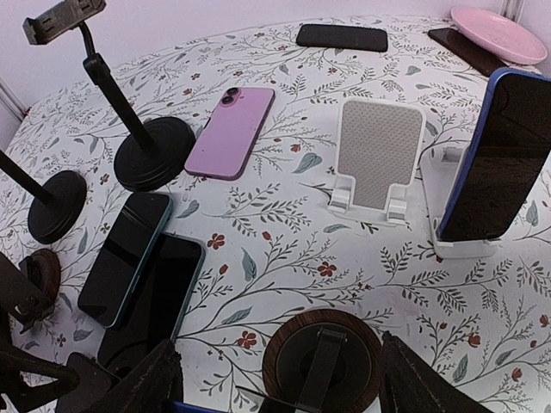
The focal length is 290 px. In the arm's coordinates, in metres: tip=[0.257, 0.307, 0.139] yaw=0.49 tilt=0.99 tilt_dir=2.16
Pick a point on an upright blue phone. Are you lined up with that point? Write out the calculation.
Upright blue phone: at (495, 155)
Spot straight below the gripper: (306, 358)
Offset right in the picture ≈ 0.138 m
Offset up in the picture ≈ 0.099 m
Picture right, in the arm's axes = (cos(yaw), sin(yaw)) = (cos(0.49), sin(0.49)) = (0.882, 0.471)
Picture up, in the arm's axes = (-sin(yaw), cos(yaw)) = (-0.471, 0.882)
Move = offset right × picture right + offset up × picture up = 0.138 × (0.882, 0.471) + 0.099 × (-0.471, 0.882) = (0.075, 0.152) m
New position = tip + move = (0.257, 0.307) + (0.075, 0.152) = (0.332, 0.459) m
Length of the move = √(0.075² + 0.152²) = 0.169 m
Lined up (within 0.02 m)? 0.169 ≥ 0.02, so no
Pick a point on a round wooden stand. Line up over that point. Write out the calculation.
Round wooden stand: at (323, 361)
Spot straight below the gripper: (306, 358)
Offset right in the picture ≈ 0.012 m
Offset up in the picture ≈ -0.002 m
Picture right, in the arm's axes = (cos(yaw), sin(yaw)) = (cos(0.49), sin(0.49)) = (0.882, 0.471)
Picture up, in the arm's axes = (-sin(yaw), cos(yaw)) = (-0.471, 0.882)
Move = offset right × picture right + offset up × picture up = 0.012 × (0.882, 0.471) + (-0.002) × (-0.471, 0.882) = (0.012, 0.004) m
New position = tip + move = (0.257, 0.307) + (0.012, 0.004) = (0.269, 0.311) m
Length of the move = √(0.012² + 0.004²) = 0.013 m
Already lined up (within 0.02 m)? 0.013 < 0.02, so yes
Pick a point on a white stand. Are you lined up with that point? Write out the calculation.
White stand: at (377, 155)
Spot straight below the gripper: (306, 358)
Offset right in the picture ≈ 0.068 m
Offset up in the picture ≈ 0.138 m
Picture right, in the arm's axes = (cos(yaw), sin(yaw)) = (cos(0.49), sin(0.49)) = (0.882, 0.471)
Picture up, in the arm's axes = (-sin(yaw), cos(yaw)) = (-0.471, 0.882)
Move = offset right × picture right + offset up × picture up = 0.068 × (0.882, 0.471) + 0.138 × (-0.471, 0.882) = (-0.005, 0.154) m
New position = tip + move = (0.257, 0.307) + (-0.005, 0.154) = (0.252, 0.461) m
Length of the move = √((-0.005)² + 0.154²) = 0.154 m
Lined up (within 0.02 m)? 0.154 ≥ 0.02, so no
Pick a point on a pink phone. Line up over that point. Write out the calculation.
Pink phone: at (232, 129)
Spot straight below the gripper: (306, 358)
Offset right in the picture ≈ -0.069 m
Offset up in the picture ≈ 0.244 m
Picture right, in the arm's axes = (cos(yaw), sin(yaw)) = (cos(0.49), sin(0.49)) = (0.882, 0.471)
Picture up, in the arm's axes = (-sin(yaw), cos(yaw)) = (-0.471, 0.882)
Move = offset right × picture right + offset up × picture up = -0.069 × (0.882, 0.471) + 0.244 × (-0.471, 0.882) = (-0.176, 0.183) m
New position = tip + move = (0.257, 0.307) + (-0.176, 0.183) = (0.081, 0.490) m
Length of the move = √((-0.176)² + 0.183²) = 0.254 m
Already lined up (within 0.02 m)? 0.254 ≥ 0.02, so no
